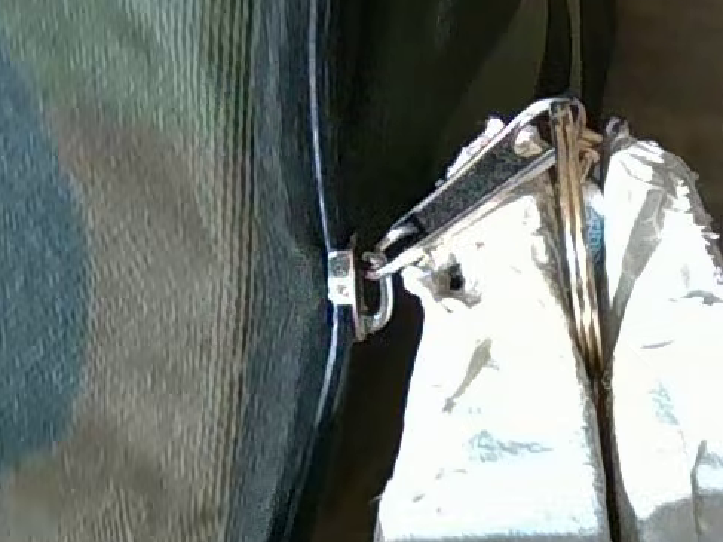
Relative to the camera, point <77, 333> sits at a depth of 116 millimetres.
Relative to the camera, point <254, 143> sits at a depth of 101 millimetres.
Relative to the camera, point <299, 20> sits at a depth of 95 millimetres.
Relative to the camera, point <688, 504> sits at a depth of 72 millimetres.
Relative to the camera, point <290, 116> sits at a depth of 99 millimetres.
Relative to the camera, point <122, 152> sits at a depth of 107 millimetres.
